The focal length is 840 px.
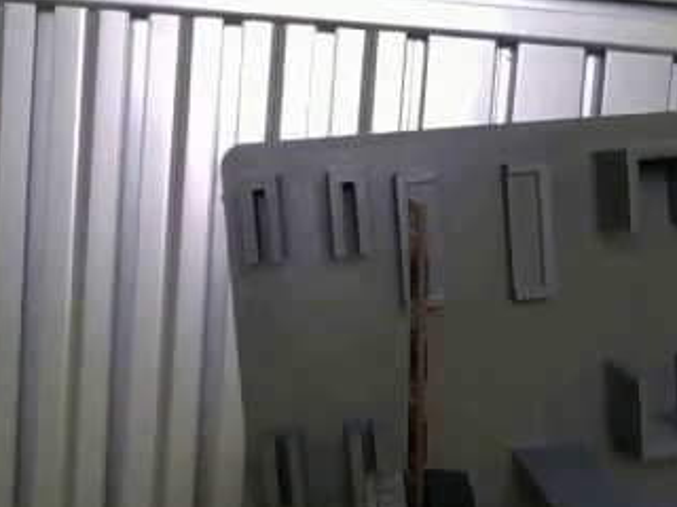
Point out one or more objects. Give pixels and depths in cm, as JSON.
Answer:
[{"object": "counter", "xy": [49, 362], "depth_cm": 36.2}, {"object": "grey moulded tray", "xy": [555, 362], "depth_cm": 36.6}]

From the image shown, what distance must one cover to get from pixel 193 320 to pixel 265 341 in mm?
33

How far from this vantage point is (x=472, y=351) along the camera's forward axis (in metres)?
0.36

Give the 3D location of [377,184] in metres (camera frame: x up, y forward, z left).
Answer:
(0.029, 0.352, -0.017)

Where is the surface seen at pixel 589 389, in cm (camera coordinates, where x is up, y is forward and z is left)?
(-6.0, 36.8, -11.0)

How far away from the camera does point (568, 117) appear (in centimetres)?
36.2

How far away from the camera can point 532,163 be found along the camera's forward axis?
1.149ft

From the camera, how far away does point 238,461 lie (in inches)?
14.55

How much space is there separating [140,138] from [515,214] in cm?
16.2

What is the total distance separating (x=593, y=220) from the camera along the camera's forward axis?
0.36 m

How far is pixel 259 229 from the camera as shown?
1.143ft

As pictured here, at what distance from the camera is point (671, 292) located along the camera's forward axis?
0.37m

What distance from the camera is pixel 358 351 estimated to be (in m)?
0.36

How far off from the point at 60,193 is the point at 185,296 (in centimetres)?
6.9

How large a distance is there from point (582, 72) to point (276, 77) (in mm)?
133
